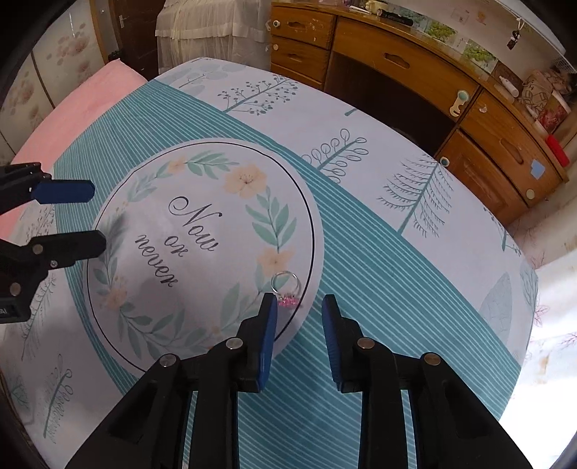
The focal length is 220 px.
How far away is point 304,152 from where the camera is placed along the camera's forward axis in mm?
175

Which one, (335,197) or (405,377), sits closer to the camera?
(405,377)

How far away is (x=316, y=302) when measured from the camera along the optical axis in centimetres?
13.1

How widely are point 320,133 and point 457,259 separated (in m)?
0.17

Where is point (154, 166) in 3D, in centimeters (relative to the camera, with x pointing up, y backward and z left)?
(7.5, -16.2, 13.3)

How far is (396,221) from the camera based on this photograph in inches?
6.19

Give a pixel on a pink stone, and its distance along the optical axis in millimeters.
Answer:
(286, 289), 132 millimeters

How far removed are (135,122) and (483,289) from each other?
42.0 cm

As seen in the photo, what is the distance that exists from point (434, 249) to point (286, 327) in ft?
0.41

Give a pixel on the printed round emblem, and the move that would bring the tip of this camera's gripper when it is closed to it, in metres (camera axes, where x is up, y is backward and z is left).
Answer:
[202, 224], offset (0.053, -0.015, 0.068)

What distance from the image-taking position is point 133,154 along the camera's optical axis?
0.17 meters

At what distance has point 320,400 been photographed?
0.11 metres

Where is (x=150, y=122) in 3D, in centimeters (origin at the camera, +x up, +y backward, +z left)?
(15.2, -18.8, 17.7)

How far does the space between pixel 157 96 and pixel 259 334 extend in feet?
1.12

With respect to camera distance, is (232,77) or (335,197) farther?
(232,77)

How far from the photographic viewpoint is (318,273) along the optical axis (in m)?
0.14

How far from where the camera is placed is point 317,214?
0.502 ft

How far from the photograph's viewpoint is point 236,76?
0.23 meters

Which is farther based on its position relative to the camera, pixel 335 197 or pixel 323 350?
pixel 335 197
